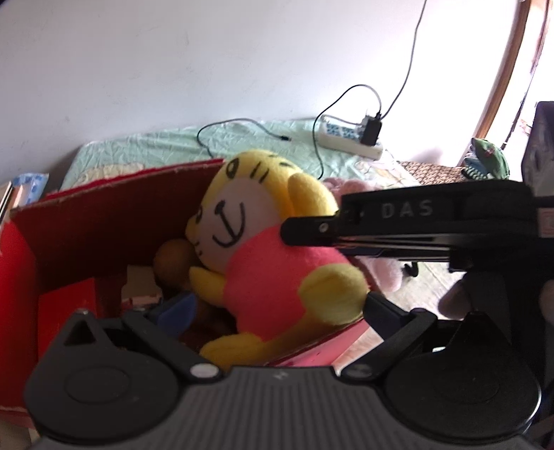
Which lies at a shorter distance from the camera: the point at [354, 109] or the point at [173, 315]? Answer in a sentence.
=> The nearer one is the point at [173, 315].
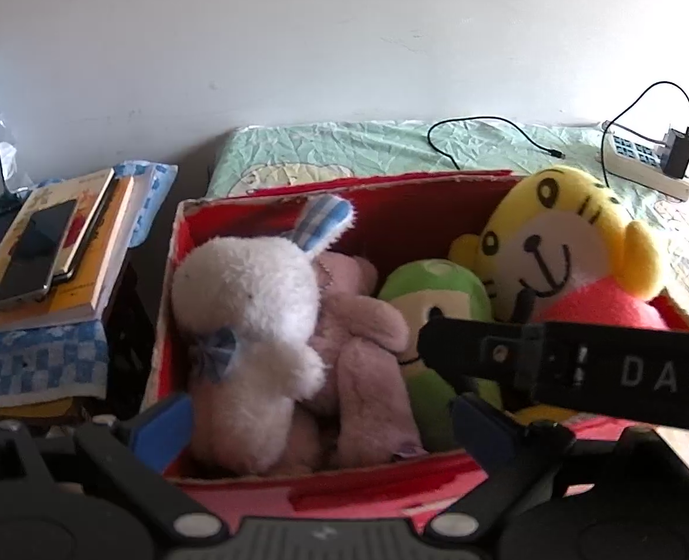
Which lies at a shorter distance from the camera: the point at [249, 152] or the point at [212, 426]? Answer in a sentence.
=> The nearer one is the point at [212, 426].
